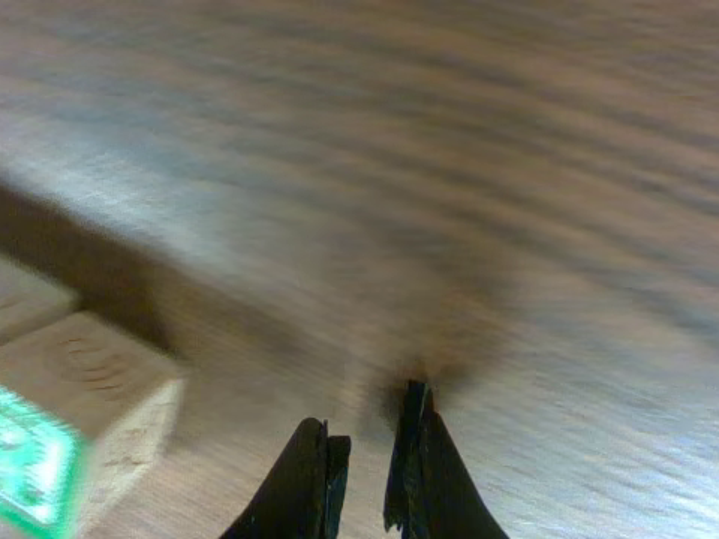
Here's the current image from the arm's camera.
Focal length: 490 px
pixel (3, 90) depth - 10.0 centimeters
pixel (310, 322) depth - 9.8 centimeters
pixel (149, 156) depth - 9.7 centimeters
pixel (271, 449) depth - 10.9 centimeters
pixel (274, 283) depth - 9.7 centimeters
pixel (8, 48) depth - 9.8 centimeters
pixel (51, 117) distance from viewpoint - 10.0 centimeters
